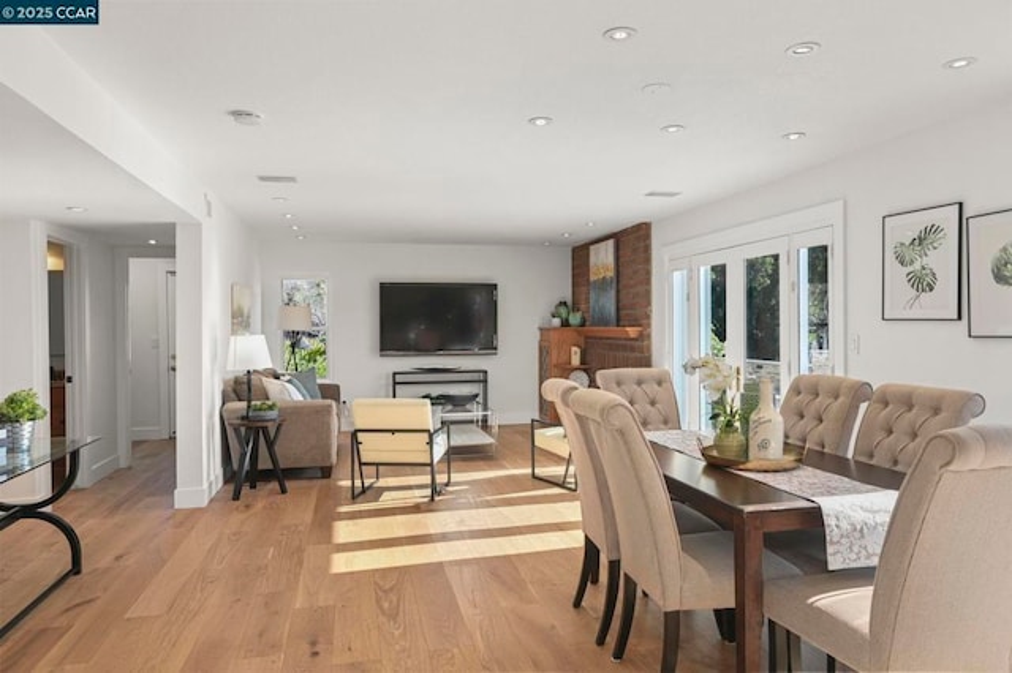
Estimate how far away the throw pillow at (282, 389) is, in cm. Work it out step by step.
Edges: (264, 387), (302, 396)
True span ~ 33.2 cm
Apparent span = sqrt((302 - 264)**2 + (396 - 387)**2) = 39 px
Focal length ~ 730 px
Distance = focal length * true span / apparent span = 730 * 33.2 / 39 = 621.4 cm
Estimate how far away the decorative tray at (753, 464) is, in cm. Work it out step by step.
Edges: (701, 455), (799, 466)
True span ~ 37.4 cm
Apparent span = sqrt((799 - 701)**2 + (466 - 455)**2) = 99 px
Distance = focal length * true span / apparent span = 730 * 37.4 / 99 = 275.8 cm
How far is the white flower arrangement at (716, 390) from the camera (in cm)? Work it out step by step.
Edges: (702, 356), (739, 430)
True span ~ 32.7 cm
Apparent span = sqrt((739 - 702)**2 + (430 - 356)**2) = 83 px
Distance = focal length * true span / apparent span = 730 * 32.7 / 83 = 287.6 cm
